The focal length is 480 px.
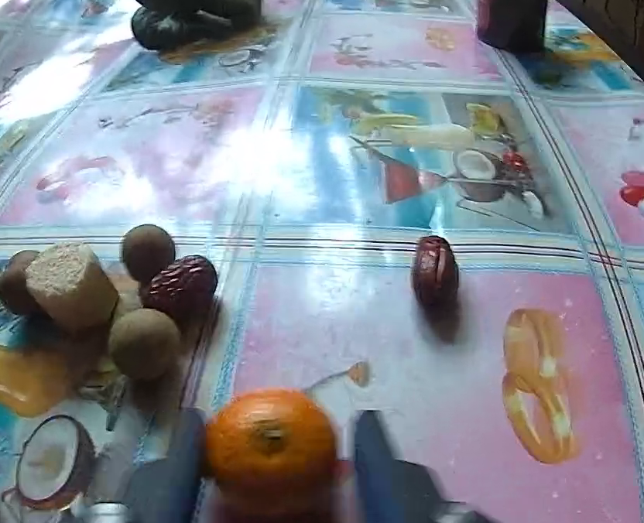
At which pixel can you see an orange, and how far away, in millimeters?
(272, 445), 104 millimeters

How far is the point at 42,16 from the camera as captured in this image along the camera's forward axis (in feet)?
1.309

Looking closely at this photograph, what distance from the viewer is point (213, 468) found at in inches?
4.17

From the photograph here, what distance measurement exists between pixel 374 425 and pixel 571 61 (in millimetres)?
331

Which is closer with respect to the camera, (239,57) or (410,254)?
(410,254)

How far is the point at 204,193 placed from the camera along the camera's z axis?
0.691ft

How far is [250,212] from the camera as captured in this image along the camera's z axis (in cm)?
20.0

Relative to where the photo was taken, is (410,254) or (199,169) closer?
(410,254)

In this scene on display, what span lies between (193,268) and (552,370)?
4.88 inches

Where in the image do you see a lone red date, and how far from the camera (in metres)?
[435,271], 0.153 metres

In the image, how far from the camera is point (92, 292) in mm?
150

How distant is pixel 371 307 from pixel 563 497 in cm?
8.8

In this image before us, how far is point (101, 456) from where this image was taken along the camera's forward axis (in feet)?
0.415

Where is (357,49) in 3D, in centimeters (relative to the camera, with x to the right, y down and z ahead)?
(2.9, -15.4, 32.3)

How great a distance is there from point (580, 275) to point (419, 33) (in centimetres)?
26.2

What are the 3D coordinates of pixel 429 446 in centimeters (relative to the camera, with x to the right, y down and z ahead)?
(3.1, 5.2, 12.6)

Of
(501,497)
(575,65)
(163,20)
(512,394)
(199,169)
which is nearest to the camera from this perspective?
(501,497)

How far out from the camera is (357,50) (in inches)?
12.72

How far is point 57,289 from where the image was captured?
0.140 meters
